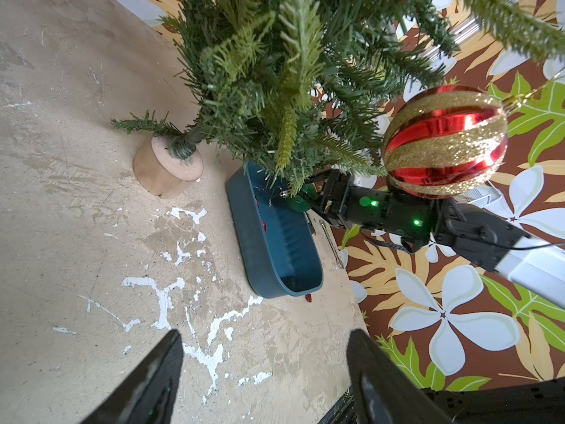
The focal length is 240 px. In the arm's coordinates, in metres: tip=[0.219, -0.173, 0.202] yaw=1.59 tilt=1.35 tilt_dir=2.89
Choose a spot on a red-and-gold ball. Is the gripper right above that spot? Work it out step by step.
Red-and-gold ball: at (445, 140)
Spot straight below the gripper: (82, 396)
Error right in the picture: about 0.060 m
Error up in the picture: about 0.106 m
Picture right, in the arm's axes = (cos(yaw), sin(yaw)) = (cos(1.59), sin(1.59)) = (-0.019, 1.000)
Picture up, in the arm's axes = (-sin(yaw), cos(yaw)) = (-1.000, -0.019)
Move = error right * picture right + error up * picture up = 0.060 * (-0.019, 1.000) + 0.106 * (-1.000, -0.019) = (-0.107, 0.058) m
Goal = tip + move = (0.219, -0.173) + (-0.107, 0.058) = (0.112, -0.115) m
Distance to move = sqrt((-0.107)^2 + 0.058^2) = 0.122 m
Lined up (within 0.02 m)? 0.122 >= 0.02, so no
